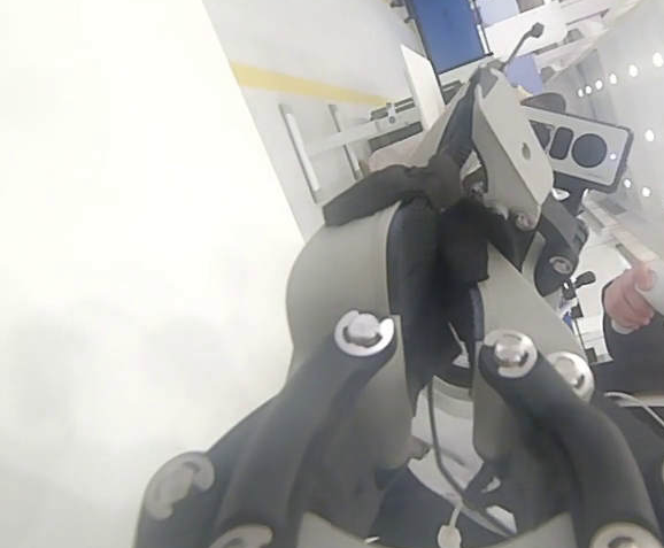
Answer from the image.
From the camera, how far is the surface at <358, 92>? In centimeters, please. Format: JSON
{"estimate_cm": 379.0}

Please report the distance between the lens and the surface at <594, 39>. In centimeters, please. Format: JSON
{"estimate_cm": 570.2}

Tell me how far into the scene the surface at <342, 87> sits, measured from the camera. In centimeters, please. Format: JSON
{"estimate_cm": 347.0}

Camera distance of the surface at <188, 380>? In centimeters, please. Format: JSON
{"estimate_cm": 51.0}

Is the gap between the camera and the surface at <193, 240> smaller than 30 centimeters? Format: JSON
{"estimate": false}

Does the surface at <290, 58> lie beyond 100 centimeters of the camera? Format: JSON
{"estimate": true}

